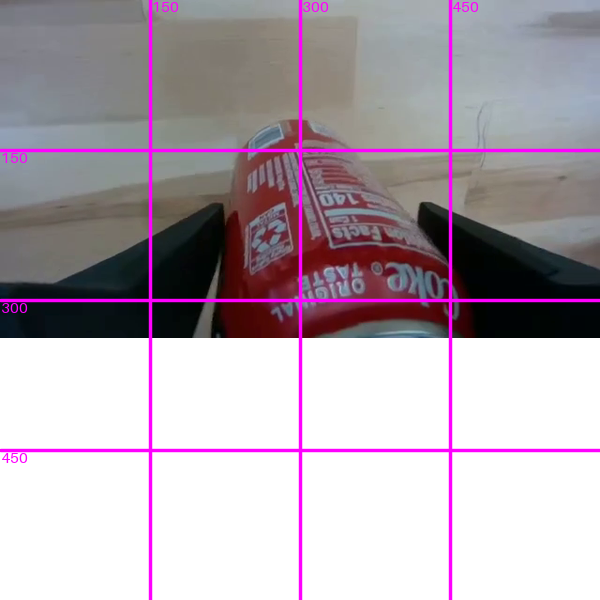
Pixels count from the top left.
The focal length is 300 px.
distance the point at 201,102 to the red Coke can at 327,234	114 millimetres.
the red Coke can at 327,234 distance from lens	65 millimetres.
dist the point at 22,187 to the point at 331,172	167 millimetres.
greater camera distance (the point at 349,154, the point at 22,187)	The point at 22,187.
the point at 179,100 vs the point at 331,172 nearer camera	The point at 331,172.
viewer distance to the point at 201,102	153 millimetres.
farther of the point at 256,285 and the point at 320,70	The point at 320,70.
